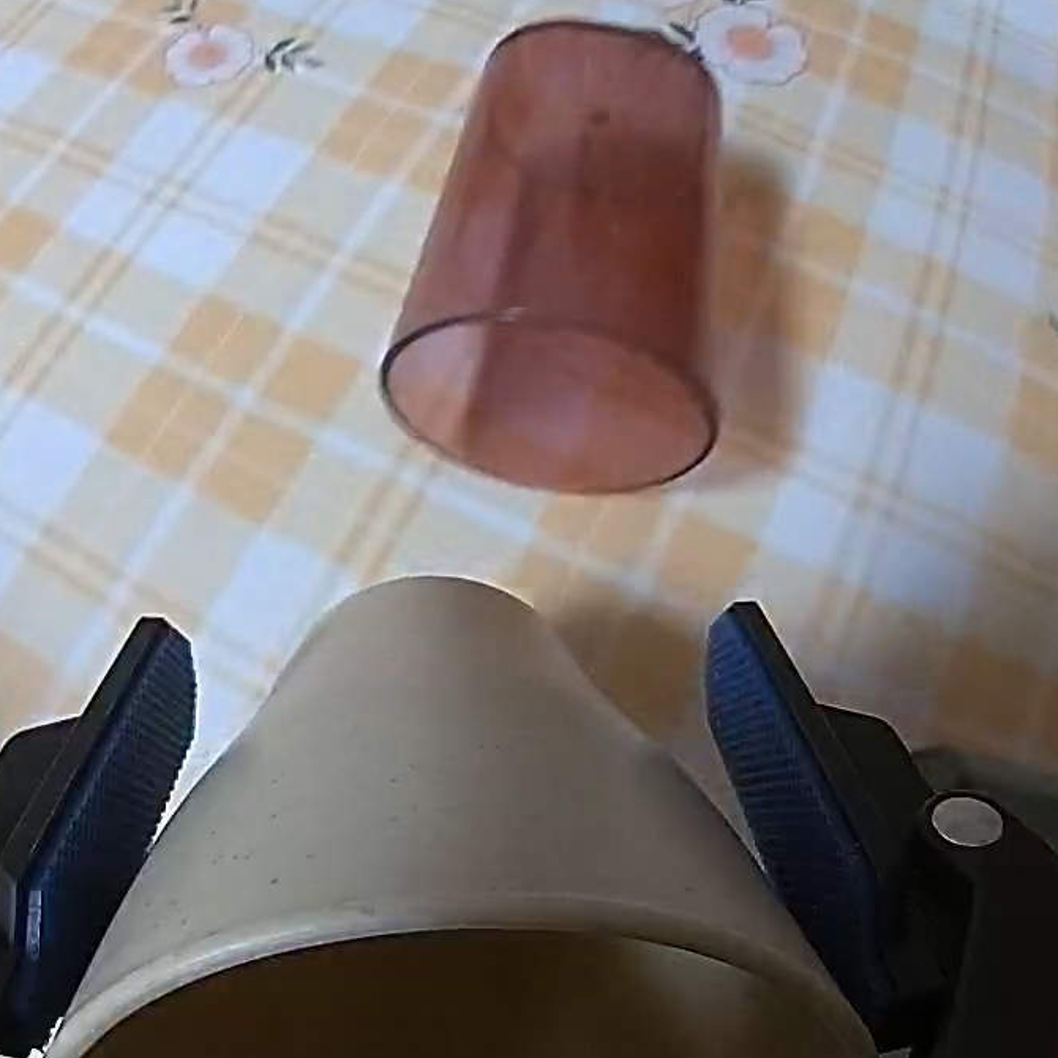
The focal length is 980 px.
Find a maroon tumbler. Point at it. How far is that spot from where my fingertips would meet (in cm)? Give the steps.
Where the fingertips would meet: pixel (450, 668), depth: about 12.9 cm
Maroon tumbler: pixel (559, 258), depth: about 17.7 cm
Forward = object depth - fingertip depth = 17.7 - 12.9 = 4.8 cm
Right of the fingertips: about 2.0 cm
Down from the fingertips: about -6.2 cm
Distance = sqrt(forward^2 + right^2 + down^2) = sqrt(4.8^2 + 2.0^2 + (-6.2)^2) = 8.1 cm
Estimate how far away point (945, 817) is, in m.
0.07
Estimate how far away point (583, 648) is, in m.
0.21
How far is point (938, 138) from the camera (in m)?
0.28
